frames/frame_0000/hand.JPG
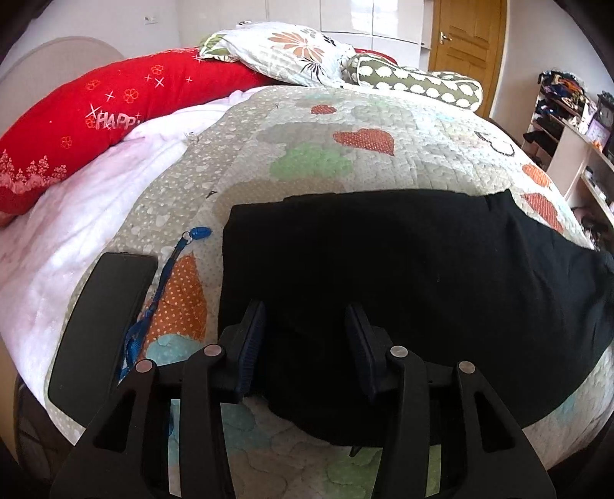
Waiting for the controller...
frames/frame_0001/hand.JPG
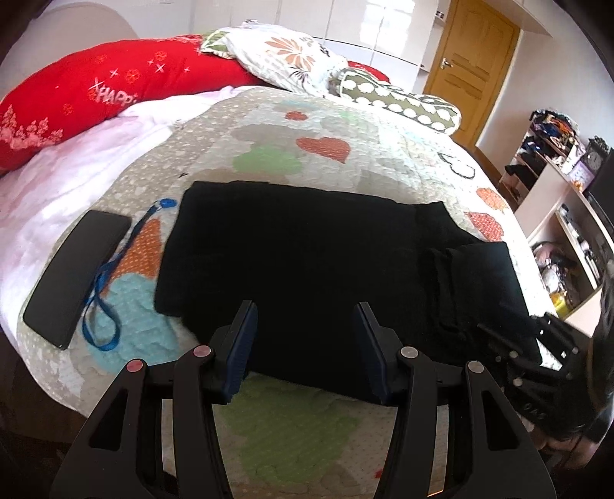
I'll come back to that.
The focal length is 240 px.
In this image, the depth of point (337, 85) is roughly 0.579 metres.
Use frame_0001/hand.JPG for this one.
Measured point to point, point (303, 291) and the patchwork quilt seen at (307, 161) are 0.226 metres apart.
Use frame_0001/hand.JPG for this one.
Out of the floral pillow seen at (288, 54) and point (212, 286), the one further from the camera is the floral pillow seen at (288, 54).
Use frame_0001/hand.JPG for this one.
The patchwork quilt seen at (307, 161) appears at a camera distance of 0.319 metres.
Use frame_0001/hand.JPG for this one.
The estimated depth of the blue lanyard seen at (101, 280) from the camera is 0.151 metres.
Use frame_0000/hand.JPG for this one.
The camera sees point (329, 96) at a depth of 0.433 metres.
